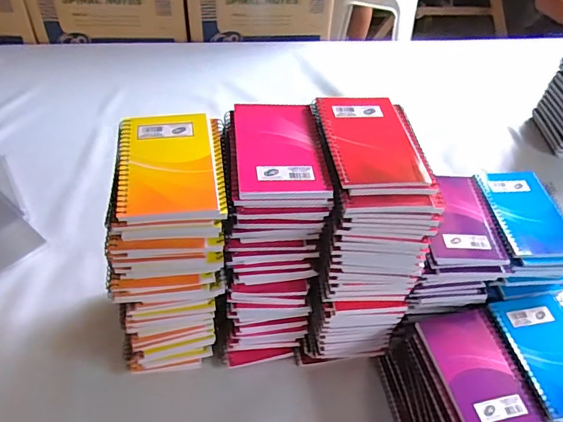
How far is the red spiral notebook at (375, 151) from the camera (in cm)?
45.4
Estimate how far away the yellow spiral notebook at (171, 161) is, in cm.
42.1
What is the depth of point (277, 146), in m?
0.445
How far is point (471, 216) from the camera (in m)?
0.543
